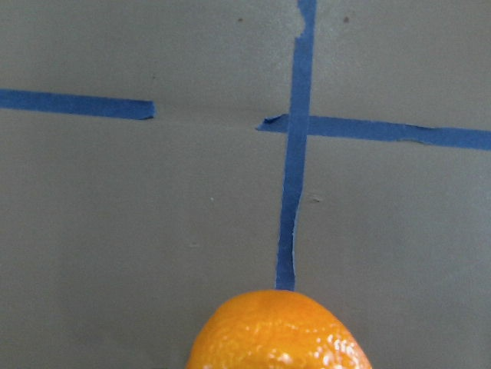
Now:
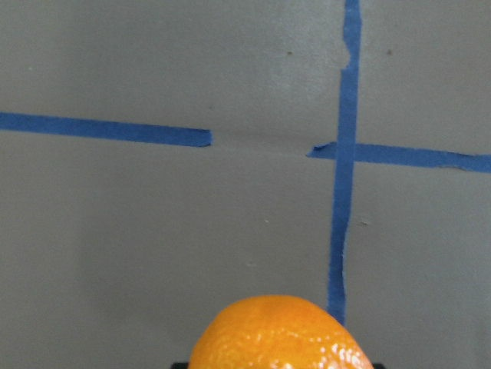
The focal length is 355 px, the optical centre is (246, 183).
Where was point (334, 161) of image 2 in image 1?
[286, 134]
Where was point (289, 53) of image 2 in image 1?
[240, 20]
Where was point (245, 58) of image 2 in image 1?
[192, 24]
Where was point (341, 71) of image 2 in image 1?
[295, 39]
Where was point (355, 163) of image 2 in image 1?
[308, 136]
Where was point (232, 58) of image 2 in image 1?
[178, 25]
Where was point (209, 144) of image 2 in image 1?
[151, 116]
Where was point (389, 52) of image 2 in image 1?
[346, 20]
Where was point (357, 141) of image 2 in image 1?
[310, 114]
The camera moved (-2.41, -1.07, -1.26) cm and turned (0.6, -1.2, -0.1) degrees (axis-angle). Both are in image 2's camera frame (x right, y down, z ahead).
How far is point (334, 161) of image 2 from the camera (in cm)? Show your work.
Match in image 1: (286, 134)
Lens distortion: small
With the camera's turn undone = (286, 134) rotated by (-0.6, 1.2, 0.1) degrees = (294, 138)
Shift in x = 294 - 334 = -40 px
Pixels from centre = 294 - 246 = 48 px
Depth = (focal length · move right - pixels from centre · move ahead) / shift = (355 · (-2.41) - 48 · (-1.26)) / (-40) = (-855.55 - (-60.48)) / (-40) = -795.07 / (-40) = 19.9 cm
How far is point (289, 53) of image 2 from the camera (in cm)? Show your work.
Match in image 1: (240, 20)
Lens distortion: small
With the camera's turn undone = (240, 20) rotated by (-0.6, 1.2, 0.1) degrees = (248, 24)
Shift in x = 248 - 289 = -41 px
Pixels from centre = 248 - 246 = 2 px
Depth = (focal length · move right - pixels from centre · move ahead) / shift = (355 · (-2.41) - 2 · (-1.26)) / (-41) = (-855.55 - (-2.52)) / (-41) = -853.03 / (-41) = 20.8 cm
